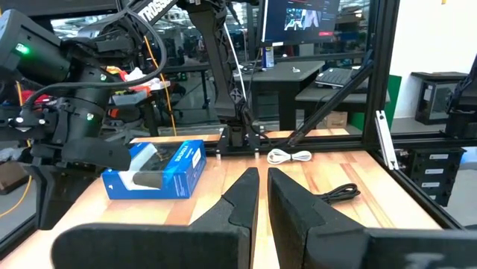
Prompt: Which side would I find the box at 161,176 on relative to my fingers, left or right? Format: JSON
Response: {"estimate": "left"}

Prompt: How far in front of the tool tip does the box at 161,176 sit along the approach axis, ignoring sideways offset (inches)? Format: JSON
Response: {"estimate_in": 13.6}

